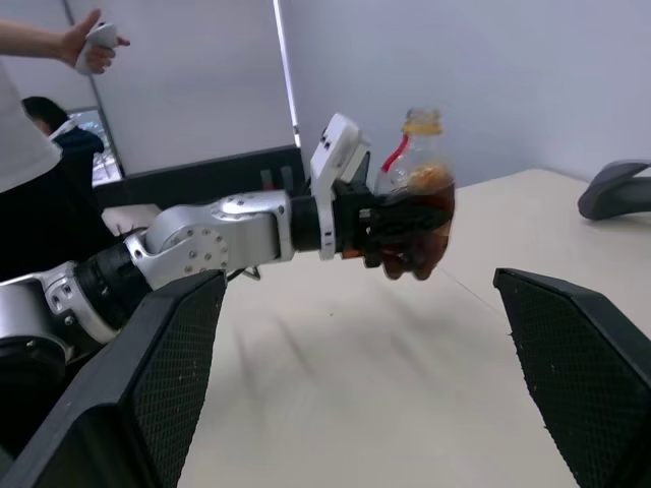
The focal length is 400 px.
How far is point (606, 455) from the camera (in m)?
0.063
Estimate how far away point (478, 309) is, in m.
0.433
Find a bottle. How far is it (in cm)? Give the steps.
Pixel: (417, 170)
Edge pixels: (374, 191), (454, 189)
Span in the image = sqrt((454 - 374)**2 + (191 - 189)**2) = 80 px
Actual span ~ 6.1 cm
Depth = focal length * actual span / span in the image = 400 * 6.1 / 80 = 30.5 cm
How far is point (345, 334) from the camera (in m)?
0.429
